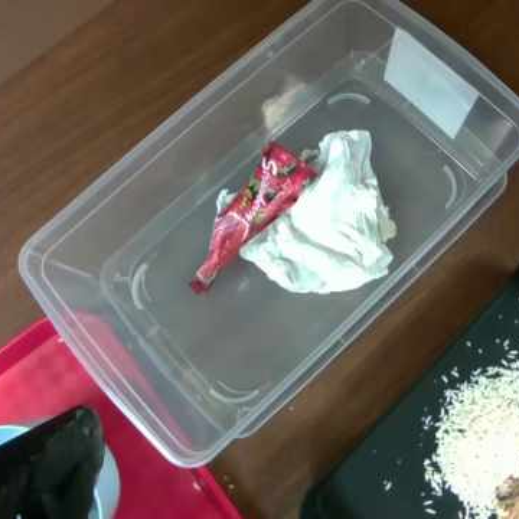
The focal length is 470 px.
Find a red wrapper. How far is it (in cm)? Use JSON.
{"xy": [280, 178], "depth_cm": 37.9}
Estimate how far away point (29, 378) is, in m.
0.38
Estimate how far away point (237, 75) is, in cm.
33.5
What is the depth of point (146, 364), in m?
0.35
